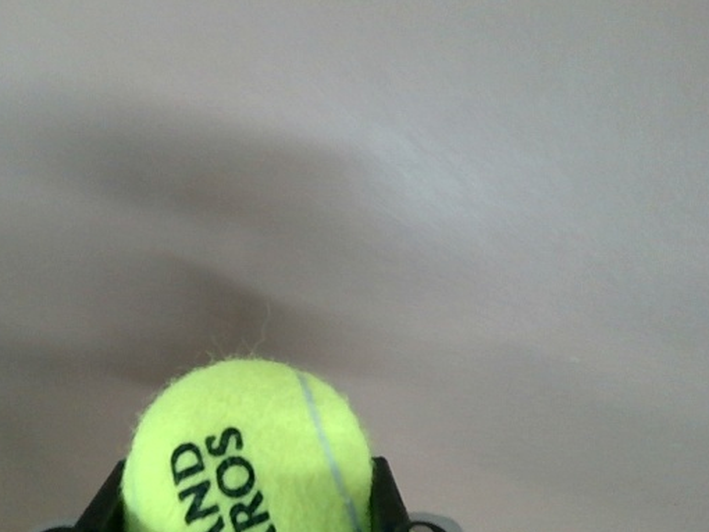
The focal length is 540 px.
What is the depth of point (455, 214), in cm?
26.8
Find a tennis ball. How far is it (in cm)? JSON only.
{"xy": [246, 484], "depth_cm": 11.9}
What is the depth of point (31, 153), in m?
0.273
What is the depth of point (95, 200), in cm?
27.6
